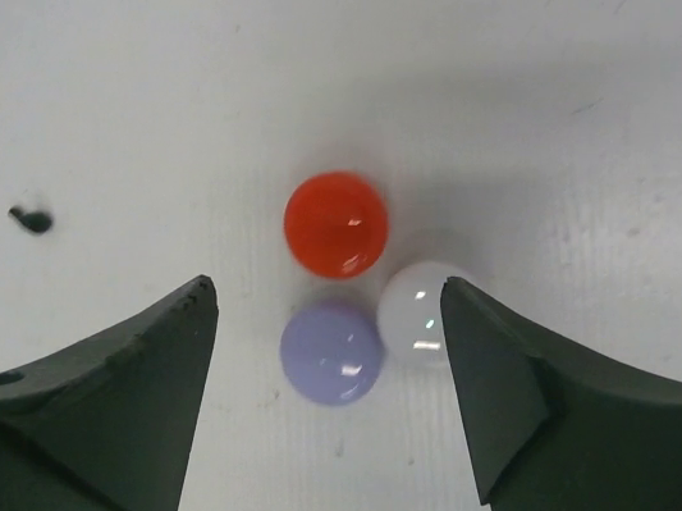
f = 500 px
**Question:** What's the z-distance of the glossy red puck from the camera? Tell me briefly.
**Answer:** 22.2 cm from the camera.

